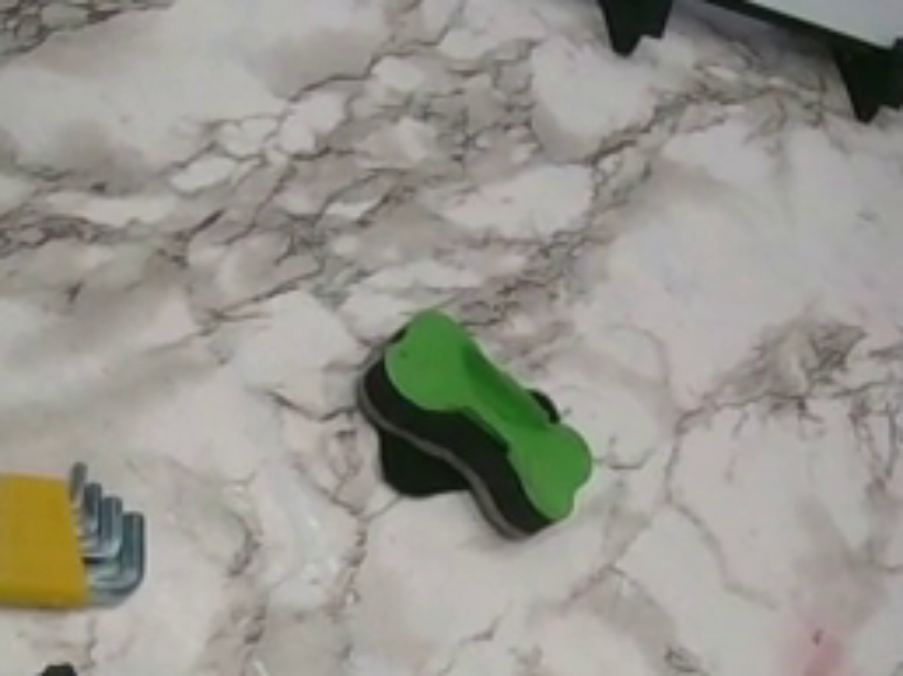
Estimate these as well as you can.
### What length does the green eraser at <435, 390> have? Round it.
Estimated 3 in.

